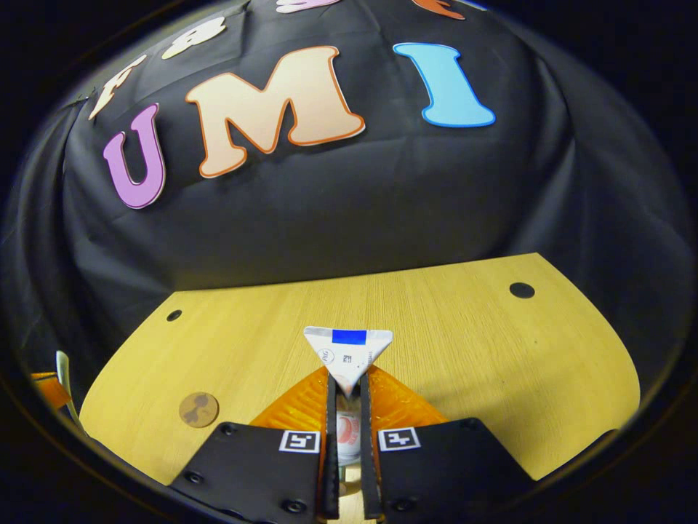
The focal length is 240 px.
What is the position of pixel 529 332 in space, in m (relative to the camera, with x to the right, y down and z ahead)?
(0.291, 0.127, 0.273)

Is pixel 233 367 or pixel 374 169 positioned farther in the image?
pixel 374 169

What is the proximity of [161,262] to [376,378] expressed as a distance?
689 millimetres

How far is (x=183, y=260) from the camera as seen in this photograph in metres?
0.540

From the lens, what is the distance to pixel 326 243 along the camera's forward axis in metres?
0.511

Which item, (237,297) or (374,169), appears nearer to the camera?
(374,169)

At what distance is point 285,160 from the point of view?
41.6 centimetres

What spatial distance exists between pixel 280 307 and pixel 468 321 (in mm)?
381

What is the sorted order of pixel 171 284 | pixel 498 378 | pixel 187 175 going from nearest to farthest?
pixel 498 378 → pixel 187 175 → pixel 171 284

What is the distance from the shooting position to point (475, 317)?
34.3cm

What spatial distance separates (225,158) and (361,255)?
1.296 ft

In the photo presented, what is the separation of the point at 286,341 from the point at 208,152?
477 mm

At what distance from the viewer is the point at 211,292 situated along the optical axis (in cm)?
60.0

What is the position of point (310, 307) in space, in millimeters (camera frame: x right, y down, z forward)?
(-79, 107, 470)

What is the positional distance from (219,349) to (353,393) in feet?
1.289

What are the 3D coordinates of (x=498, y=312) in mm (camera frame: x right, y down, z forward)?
(261, 98, 336)

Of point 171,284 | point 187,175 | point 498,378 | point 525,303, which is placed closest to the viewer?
point 498,378

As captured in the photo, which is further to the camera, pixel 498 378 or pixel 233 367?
pixel 233 367

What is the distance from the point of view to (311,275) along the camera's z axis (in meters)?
0.560

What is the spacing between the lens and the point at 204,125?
0.348 m

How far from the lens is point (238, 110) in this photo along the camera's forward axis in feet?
1.132

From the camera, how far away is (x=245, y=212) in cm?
47.4

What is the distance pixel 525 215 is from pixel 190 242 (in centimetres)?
87.2
